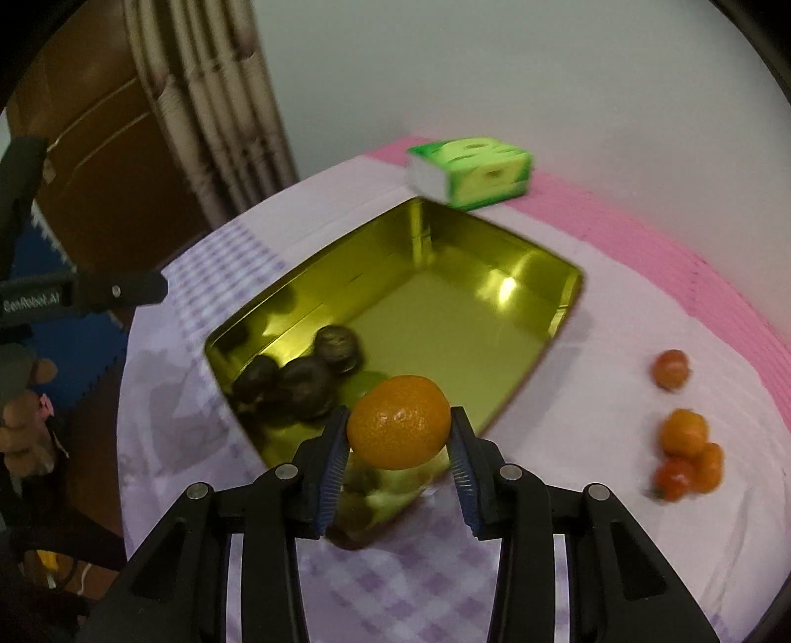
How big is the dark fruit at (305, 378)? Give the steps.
Actual size ≈ 4.0 cm
Opposite edges: (300, 357), (315, 417)
Size in pixels = √((315 − 300)² + (417 − 357)²) = 62 px
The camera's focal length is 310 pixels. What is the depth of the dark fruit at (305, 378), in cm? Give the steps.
Depth = focal length × actual size / size in pixels = 310 × 4.0 / 62 = 20.0 cm
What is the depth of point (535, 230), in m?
0.305
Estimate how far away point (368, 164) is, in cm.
46.1
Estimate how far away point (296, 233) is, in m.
0.345
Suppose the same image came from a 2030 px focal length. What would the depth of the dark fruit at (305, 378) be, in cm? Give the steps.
Depth = focal length × actual size / size in pixels = 2030 × 4.0 / 62 = 131.0 cm
